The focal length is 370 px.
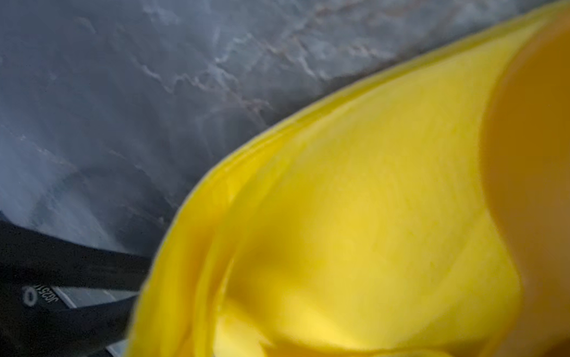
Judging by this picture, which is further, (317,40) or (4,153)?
(4,153)

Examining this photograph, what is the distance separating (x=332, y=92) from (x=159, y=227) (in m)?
0.101

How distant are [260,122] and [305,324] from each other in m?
0.049

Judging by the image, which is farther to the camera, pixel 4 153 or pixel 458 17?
pixel 4 153

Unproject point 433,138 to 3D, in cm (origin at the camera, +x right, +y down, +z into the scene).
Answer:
(2.5, -0.6, 5.9)

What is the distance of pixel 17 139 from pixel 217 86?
0.176 m

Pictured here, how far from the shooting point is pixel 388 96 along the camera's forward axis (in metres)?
0.063

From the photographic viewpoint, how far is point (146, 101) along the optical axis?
0.125m

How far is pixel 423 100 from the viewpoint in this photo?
0.190 ft

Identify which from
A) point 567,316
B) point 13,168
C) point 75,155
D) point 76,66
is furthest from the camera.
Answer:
point 13,168

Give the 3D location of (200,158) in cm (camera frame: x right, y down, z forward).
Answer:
(-2.2, -0.5, 11.5)

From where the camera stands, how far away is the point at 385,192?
6.9 centimetres

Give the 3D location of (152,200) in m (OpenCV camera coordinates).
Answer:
(-0.045, 0.008, 0.147)

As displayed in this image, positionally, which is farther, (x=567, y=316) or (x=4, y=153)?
(x=4, y=153)

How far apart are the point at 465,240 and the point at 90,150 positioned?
0.154 metres

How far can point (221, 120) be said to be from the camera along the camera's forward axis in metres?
0.102

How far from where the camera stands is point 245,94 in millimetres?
92

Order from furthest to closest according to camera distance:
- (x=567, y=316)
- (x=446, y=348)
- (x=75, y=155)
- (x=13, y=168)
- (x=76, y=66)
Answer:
1. (x=13, y=168)
2. (x=75, y=155)
3. (x=76, y=66)
4. (x=446, y=348)
5. (x=567, y=316)

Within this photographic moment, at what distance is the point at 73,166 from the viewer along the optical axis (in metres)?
0.189

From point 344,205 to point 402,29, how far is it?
0.112 feet

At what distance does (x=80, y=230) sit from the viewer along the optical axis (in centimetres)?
21.6

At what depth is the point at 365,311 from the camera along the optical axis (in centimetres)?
8.1

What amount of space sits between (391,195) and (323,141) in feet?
0.058
